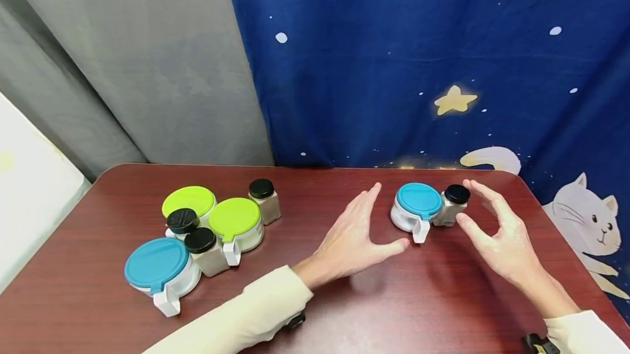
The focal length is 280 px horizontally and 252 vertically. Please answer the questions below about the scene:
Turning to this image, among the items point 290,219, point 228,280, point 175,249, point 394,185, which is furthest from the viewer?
point 394,185

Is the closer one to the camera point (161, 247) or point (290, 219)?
point (161, 247)

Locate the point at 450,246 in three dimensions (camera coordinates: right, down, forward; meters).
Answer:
(0.259, 0.148, 0.513)

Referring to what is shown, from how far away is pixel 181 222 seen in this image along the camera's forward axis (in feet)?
1.43

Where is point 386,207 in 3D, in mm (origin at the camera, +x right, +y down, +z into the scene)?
(153, 72, 581)

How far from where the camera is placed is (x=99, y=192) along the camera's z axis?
64.2 cm

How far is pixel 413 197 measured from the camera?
0.51 m

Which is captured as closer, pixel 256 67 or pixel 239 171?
pixel 256 67

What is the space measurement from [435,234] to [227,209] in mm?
398

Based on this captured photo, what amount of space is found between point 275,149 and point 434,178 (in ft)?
1.27

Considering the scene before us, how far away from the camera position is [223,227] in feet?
1.52

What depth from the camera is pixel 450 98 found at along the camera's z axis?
0.51m

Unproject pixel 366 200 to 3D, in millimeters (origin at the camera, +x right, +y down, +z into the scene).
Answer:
(77, 40, 414)

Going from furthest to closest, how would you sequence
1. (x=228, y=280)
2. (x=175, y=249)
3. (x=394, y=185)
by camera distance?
(x=394, y=185)
(x=228, y=280)
(x=175, y=249)

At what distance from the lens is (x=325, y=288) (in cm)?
47.8

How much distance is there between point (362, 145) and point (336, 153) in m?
0.07

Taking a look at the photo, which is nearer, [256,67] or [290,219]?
[256,67]

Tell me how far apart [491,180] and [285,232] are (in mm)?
516

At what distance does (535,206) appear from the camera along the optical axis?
588 mm

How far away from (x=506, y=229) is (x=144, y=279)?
498 mm

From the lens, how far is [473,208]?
49.1cm

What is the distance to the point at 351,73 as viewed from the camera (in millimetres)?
476

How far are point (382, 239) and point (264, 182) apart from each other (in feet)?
0.85
